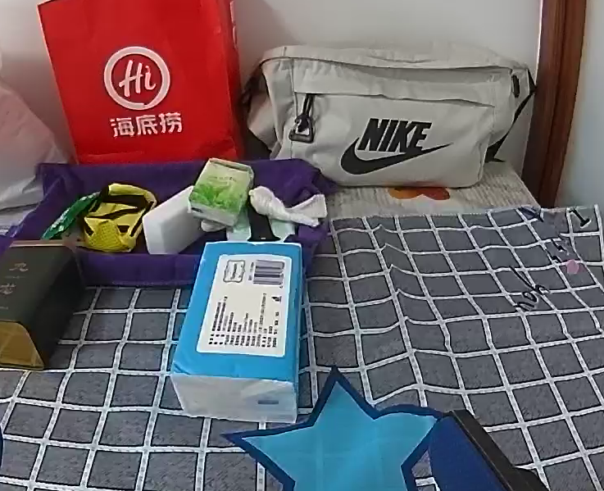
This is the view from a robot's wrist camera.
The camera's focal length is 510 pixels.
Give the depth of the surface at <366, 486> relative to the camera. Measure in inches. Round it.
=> 13
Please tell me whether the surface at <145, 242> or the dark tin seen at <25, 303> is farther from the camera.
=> surface at <145, 242>
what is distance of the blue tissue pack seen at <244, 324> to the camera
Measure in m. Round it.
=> 0.38
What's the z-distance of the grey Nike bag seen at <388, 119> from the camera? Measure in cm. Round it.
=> 61
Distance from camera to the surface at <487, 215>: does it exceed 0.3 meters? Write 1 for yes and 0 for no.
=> 1
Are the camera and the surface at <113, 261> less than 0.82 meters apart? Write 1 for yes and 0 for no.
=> 1
